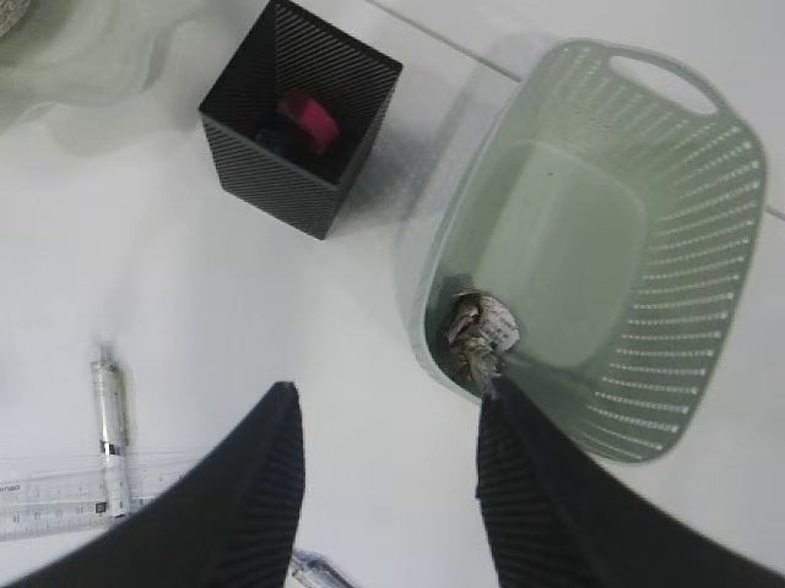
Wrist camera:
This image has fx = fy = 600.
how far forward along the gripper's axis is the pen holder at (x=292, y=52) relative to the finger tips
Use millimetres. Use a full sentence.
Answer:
The forward offset of the pen holder at (x=292, y=52) from the gripper's fingertips along the gripper's pointing direction is 239 mm.
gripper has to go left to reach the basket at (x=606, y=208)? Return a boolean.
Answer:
False
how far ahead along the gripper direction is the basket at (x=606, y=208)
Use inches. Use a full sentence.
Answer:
The along-axis distance from the fingertips to the basket at (x=606, y=208) works out to 11 in.
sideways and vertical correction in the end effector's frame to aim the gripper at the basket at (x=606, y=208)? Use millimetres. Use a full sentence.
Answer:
To line the gripper up with the basket at (x=606, y=208) in its own frame, it should move 154 mm to the right and 59 mm down.
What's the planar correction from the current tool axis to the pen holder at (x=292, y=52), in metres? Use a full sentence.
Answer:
In the end effector's frame, pointing the fingers straight at the pen holder at (x=292, y=52) calls for a shift of 0.05 m to the left and 0.05 m up.
